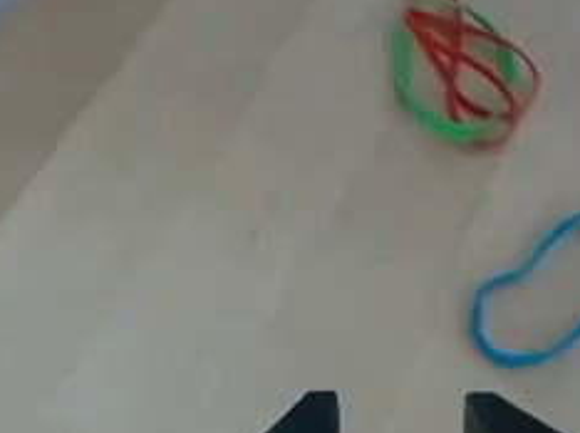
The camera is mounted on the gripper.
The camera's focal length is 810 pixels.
red-green knot (x, y): (462, 63)
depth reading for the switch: No switch in view.
